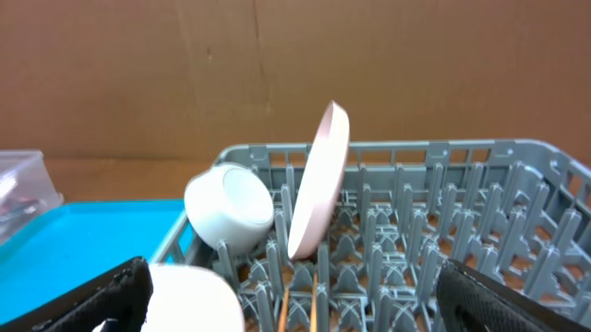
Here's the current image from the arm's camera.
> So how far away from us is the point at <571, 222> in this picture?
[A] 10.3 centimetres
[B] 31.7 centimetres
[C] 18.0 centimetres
B
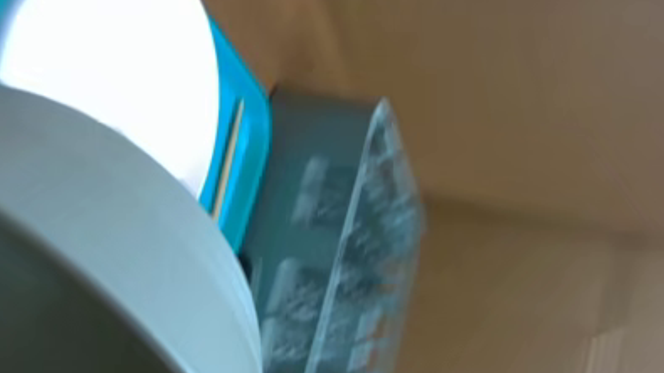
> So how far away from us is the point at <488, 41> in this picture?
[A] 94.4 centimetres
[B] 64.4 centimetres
B
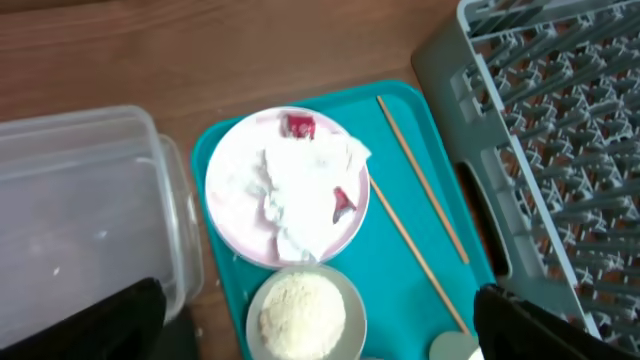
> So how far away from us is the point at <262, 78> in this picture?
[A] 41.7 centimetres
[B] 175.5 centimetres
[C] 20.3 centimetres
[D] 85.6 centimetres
A
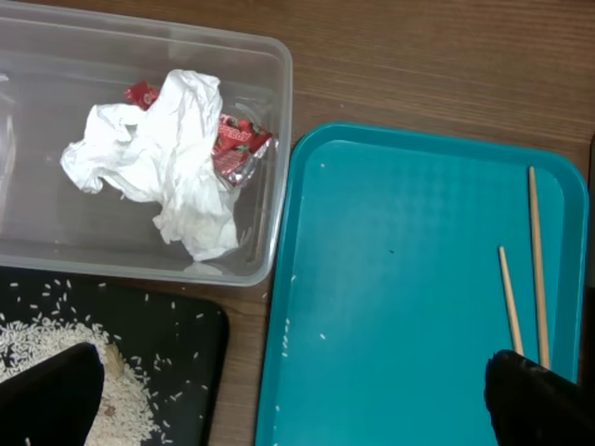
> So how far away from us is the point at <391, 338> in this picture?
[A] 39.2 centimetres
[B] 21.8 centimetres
A
